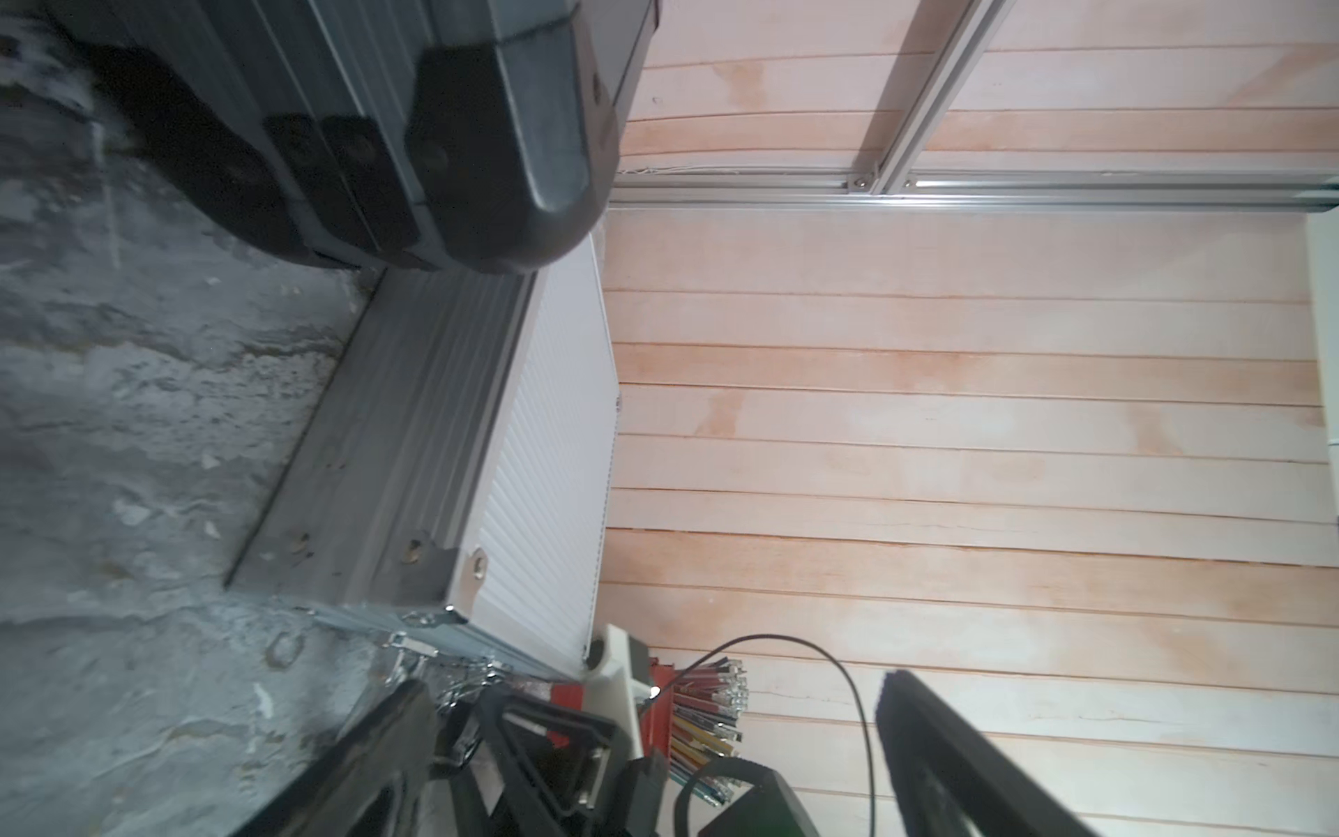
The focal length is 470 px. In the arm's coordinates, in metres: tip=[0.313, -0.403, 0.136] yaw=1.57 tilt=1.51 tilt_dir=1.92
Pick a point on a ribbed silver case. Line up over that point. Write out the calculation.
Ribbed silver case: at (429, 530)
Spot straight below the gripper: (114, 673)
Offset right in the image ≈ 0.035 m
Offset up in the image ≈ 0.020 m
Image right, in the arm's axes = (cos(yaw), sin(yaw)) = (cos(1.57), sin(1.57)) = (0.001, 1.000)
Image up, in the arm's axes = (-sin(yaw), cos(yaw)) = (-1.000, 0.001)
Move = offset right × image right + offset up × image up = 0.035 × (0.001, 1.000) + 0.020 × (-1.000, 0.001) = (-0.020, 0.035) m
Goal = tip + move = (0.313, -0.403) + (-0.020, 0.035) = (0.293, -0.368) m
Length of the move = √((-0.020)² + 0.035²) = 0.040 m
Lined up before the move (within 0.02 m)? 0.040 ≥ 0.02, so no
